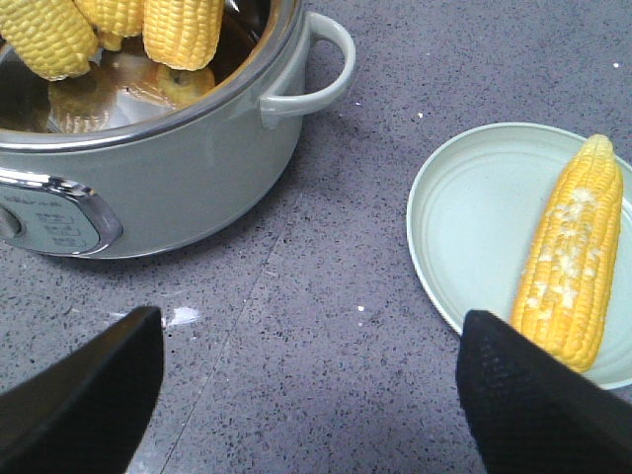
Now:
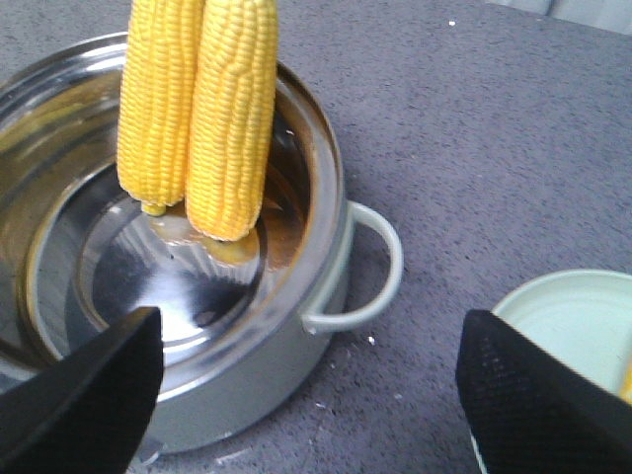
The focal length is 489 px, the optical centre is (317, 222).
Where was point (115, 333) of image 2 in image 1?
on the gripper
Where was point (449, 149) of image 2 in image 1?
[401, 30]
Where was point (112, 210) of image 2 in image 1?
hidden
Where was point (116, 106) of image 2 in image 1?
out of view
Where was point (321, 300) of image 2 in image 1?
[280, 84]
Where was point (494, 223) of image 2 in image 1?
[438, 93]
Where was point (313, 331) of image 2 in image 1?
[270, 114]
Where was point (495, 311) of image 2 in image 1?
[435, 152]
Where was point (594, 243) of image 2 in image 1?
[526, 112]
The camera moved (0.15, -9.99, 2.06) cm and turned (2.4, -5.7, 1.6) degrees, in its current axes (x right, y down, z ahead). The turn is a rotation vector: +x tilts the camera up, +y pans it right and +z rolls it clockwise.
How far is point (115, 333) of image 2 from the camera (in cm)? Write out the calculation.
In image 1: it moves with the camera, so can't triangulate
Estimated depth ≈ 10.0 cm
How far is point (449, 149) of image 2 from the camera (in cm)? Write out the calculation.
In image 1: (401, 30)
Lens distortion: small
Without the rotation = (401, 30) rotated by (-2.4, 5.7, -1.6) degrees = (445, 46)
Parallax in y = 46 - 149 = -103 px
Pixels from centre = 46 - 222 = -176 px
Depth = (focal length × move down - pixels from centre × move ahead) / parallax = (489 × (-9.99) - (-176) × 2.06) / (-103) = (-4885.11 - (-362.56)) / (-103) = -4522.55 / (-103) = 43.9 cm
